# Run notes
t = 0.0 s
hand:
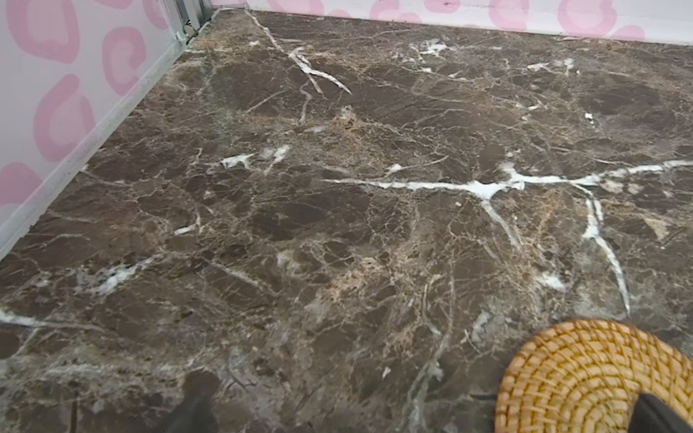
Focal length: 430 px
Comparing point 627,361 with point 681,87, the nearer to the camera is point 627,361.
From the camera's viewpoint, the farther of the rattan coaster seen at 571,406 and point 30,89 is point 30,89.
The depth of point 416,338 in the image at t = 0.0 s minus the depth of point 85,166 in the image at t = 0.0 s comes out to -98 mm.
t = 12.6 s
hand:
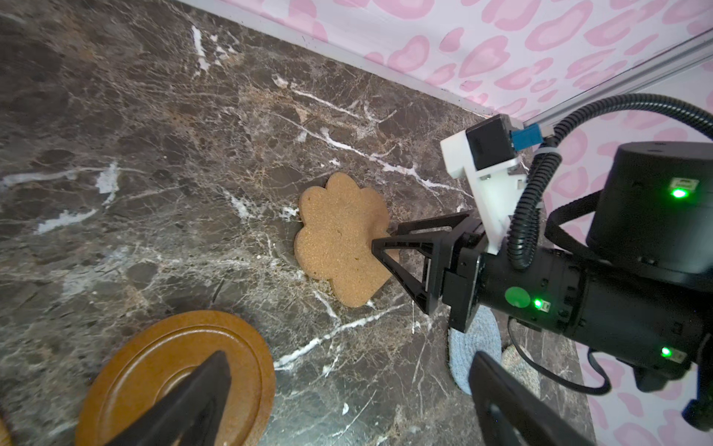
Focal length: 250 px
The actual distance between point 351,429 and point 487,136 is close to 254 mm.
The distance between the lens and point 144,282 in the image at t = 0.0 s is 247 mm.
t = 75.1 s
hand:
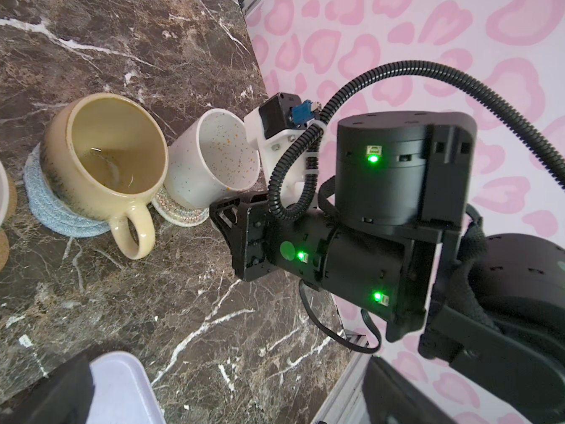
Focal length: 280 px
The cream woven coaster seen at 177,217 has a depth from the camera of 339 mm.
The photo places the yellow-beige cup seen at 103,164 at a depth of 276 mm.
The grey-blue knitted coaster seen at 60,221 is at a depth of 234 mm.
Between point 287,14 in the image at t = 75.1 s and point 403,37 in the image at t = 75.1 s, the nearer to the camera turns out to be point 403,37 in the image at t = 75.1 s.
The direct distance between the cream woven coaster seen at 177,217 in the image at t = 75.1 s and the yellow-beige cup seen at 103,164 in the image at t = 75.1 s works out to 104 mm.
